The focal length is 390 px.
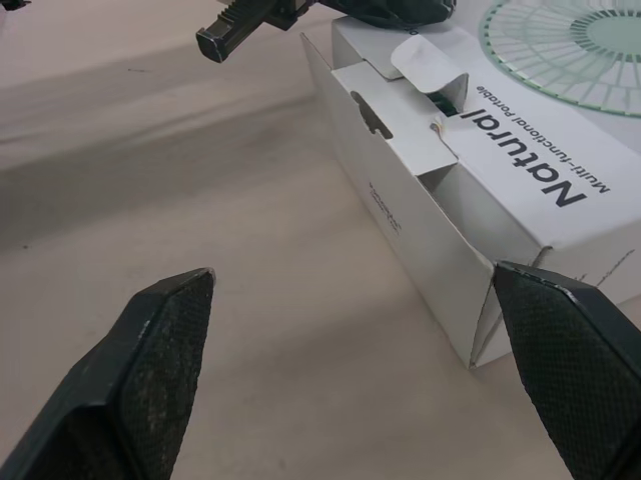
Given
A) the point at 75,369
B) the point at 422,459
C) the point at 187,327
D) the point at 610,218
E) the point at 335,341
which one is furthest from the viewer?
the point at 335,341

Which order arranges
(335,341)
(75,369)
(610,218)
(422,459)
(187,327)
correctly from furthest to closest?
(335,341)
(422,459)
(610,218)
(187,327)
(75,369)

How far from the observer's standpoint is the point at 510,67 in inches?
5.68

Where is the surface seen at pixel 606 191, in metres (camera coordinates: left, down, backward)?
(-0.078, -0.015, -0.107)

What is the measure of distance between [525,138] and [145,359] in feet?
0.396

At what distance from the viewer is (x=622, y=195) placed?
0.345ft

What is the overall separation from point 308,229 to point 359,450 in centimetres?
11.0

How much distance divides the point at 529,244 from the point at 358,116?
0.295 feet

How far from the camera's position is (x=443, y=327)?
17.3 cm

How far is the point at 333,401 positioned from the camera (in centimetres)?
15.7

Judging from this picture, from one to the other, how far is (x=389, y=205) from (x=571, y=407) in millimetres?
114

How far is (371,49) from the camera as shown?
16.9cm

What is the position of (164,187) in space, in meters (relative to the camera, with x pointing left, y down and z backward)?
(0.095, -0.035, -0.241)

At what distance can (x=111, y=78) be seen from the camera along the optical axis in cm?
32.4

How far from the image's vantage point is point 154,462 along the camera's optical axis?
65 mm

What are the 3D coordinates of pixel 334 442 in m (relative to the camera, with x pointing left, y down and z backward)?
(-0.005, 0.073, -0.146)

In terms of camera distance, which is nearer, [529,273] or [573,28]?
[529,273]

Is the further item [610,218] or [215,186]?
[215,186]

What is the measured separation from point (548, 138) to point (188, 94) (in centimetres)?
26.1

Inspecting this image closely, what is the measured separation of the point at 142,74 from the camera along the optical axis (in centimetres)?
32.4

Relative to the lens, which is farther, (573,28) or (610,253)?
(573,28)

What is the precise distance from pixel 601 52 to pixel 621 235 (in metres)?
0.082

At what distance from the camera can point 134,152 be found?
26.5 cm
